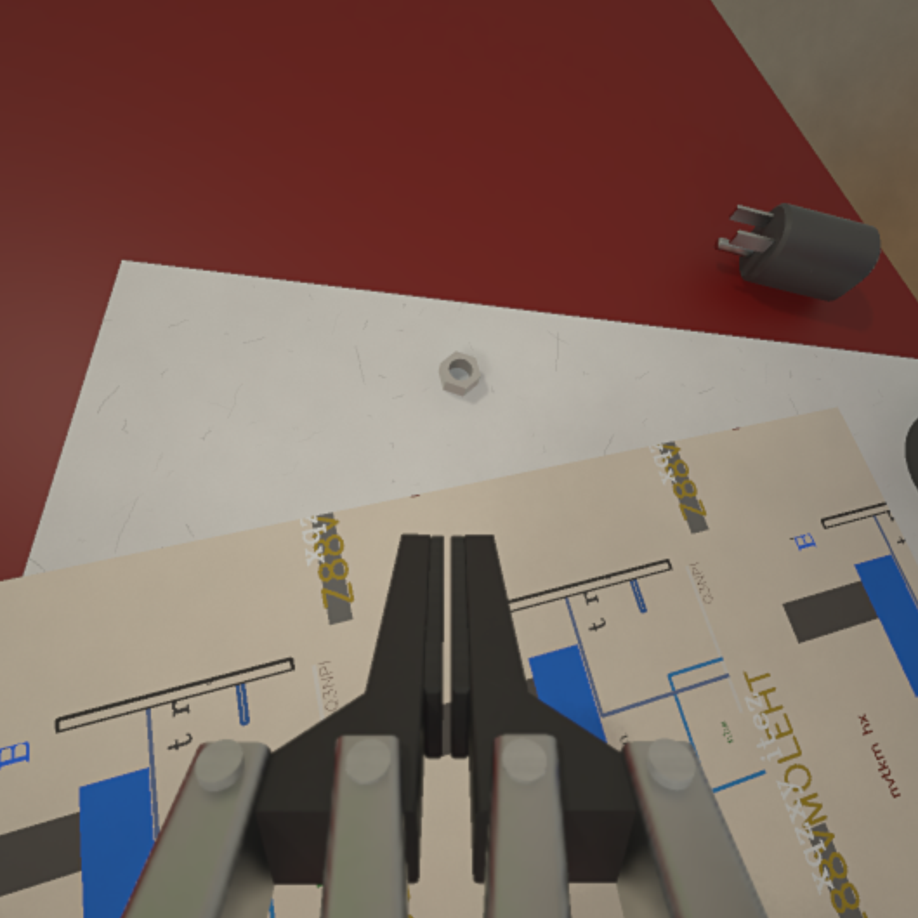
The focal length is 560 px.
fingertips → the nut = 111 mm
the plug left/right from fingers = 134 mm right
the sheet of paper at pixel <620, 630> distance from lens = 178 mm
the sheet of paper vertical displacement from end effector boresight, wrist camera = 69 mm down
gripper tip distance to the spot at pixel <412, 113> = 219 mm
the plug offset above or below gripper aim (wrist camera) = 34 mm up
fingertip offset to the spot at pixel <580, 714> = 39 mm right; 84 mm down; 33 mm forward
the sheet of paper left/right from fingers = 54 mm right
